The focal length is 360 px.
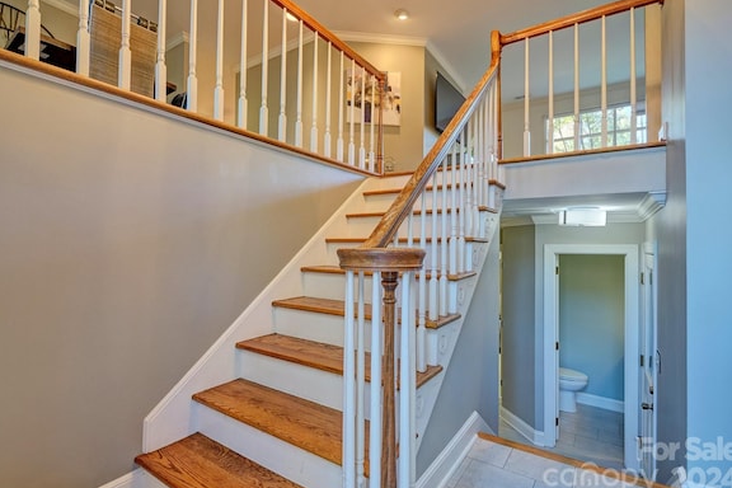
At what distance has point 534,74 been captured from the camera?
490cm

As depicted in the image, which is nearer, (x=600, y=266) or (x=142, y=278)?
(x=142, y=278)

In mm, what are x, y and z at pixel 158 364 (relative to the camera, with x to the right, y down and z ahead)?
(-932, 537, 1596)

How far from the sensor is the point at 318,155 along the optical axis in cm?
242

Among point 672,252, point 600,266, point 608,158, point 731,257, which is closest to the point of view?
point 731,257

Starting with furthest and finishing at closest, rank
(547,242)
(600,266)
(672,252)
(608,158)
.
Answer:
(600,266) → (547,242) → (608,158) → (672,252)

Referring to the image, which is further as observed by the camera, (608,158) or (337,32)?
(337,32)

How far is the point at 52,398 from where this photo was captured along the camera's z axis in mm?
1292

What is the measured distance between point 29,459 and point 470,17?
15.1 ft

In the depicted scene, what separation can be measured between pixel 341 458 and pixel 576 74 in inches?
99.1

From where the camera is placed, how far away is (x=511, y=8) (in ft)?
11.8

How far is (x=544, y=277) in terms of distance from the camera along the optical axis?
378 centimetres

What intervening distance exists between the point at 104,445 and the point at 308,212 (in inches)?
60.8

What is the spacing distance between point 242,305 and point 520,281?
3193 mm

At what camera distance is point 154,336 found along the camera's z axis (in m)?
1.58

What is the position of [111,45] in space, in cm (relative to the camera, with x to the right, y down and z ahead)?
(-112, -87, 154)

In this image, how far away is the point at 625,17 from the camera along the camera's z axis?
368 cm

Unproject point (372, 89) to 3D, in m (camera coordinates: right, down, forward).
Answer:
(0.06, -1.32, 3.05)

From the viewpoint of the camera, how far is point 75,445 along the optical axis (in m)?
1.35

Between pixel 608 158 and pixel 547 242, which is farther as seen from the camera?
pixel 547 242

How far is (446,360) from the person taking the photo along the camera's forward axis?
1.69 m

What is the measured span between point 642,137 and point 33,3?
600 centimetres

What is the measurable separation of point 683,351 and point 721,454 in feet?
1.30
